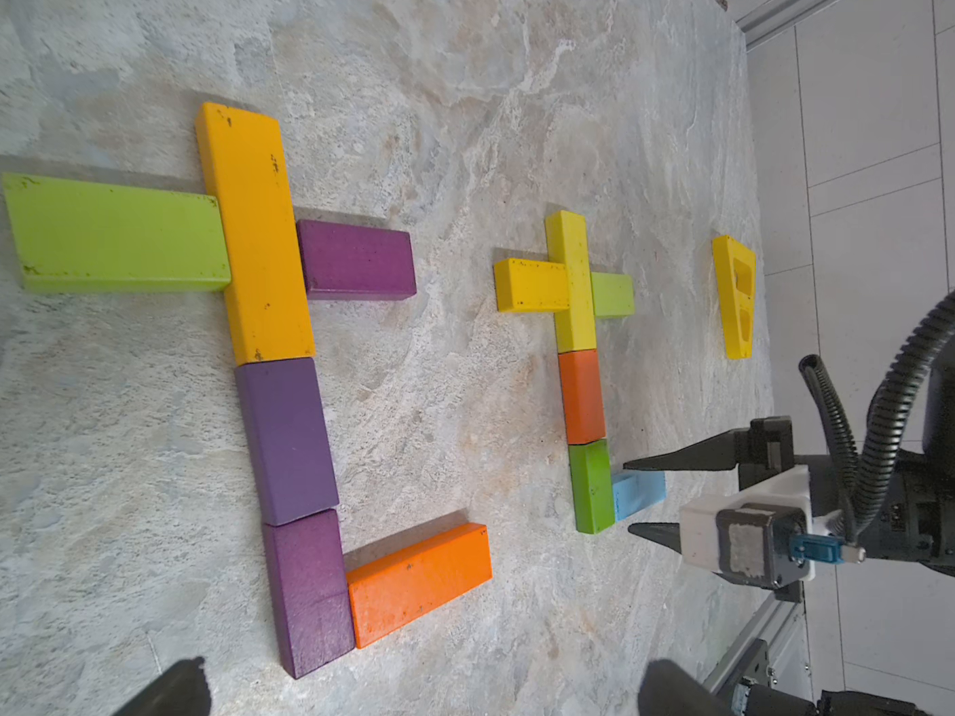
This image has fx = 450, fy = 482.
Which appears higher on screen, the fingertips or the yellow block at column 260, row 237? The yellow block at column 260, row 237.
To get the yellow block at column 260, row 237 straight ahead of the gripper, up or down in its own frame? Up.
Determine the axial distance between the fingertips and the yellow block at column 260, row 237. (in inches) About 4.9 in.
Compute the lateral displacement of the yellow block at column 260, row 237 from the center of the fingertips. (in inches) Left: 2.5 in.
